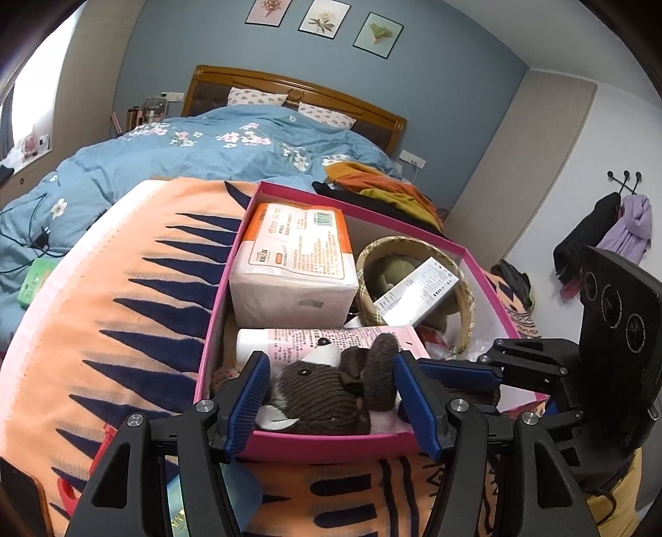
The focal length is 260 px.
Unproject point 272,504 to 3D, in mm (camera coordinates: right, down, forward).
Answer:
(-45, 158, 135)

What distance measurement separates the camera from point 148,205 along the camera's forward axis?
315 millimetres

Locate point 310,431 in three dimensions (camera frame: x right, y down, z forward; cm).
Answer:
(-1.1, 6.7, 10.7)

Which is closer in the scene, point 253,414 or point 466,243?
point 253,414

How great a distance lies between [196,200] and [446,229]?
8.059 feet

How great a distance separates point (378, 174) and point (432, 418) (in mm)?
1057

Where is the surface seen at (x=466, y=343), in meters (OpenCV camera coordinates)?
(0.134, 0.054, 0.228)

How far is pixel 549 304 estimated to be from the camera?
1.16 meters

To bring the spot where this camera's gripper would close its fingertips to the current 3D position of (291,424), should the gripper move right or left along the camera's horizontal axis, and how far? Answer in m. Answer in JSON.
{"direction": "left", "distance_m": 0.019}

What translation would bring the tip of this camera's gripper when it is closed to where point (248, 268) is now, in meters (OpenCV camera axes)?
(-0.058, -0.050, 0.039)

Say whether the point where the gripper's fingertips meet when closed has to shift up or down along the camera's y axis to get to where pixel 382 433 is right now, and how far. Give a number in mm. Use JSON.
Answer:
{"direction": "down", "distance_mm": 37}

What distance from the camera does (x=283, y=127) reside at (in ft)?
4.10

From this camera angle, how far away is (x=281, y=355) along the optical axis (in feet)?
0.52

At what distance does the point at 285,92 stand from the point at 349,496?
2.14m

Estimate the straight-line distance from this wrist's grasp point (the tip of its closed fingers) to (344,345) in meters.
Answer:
0.04

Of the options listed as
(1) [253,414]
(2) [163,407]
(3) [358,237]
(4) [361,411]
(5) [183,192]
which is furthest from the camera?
(5) [183,192]

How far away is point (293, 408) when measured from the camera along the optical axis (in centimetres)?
11.5

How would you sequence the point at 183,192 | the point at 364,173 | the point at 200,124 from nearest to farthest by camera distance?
the point at 183,192 → the point at 364,173 → the point at 200,124

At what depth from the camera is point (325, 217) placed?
250mm

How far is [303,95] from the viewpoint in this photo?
4.903ft

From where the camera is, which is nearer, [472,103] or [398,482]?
[398,482]

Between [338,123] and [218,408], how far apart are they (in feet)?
6.22

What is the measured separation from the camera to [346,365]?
0.13 meters

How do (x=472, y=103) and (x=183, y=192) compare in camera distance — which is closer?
(x=183, y=192)

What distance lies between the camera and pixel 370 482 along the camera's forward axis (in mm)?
171

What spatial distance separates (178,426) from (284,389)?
2.56 inches

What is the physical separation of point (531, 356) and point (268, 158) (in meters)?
1.00
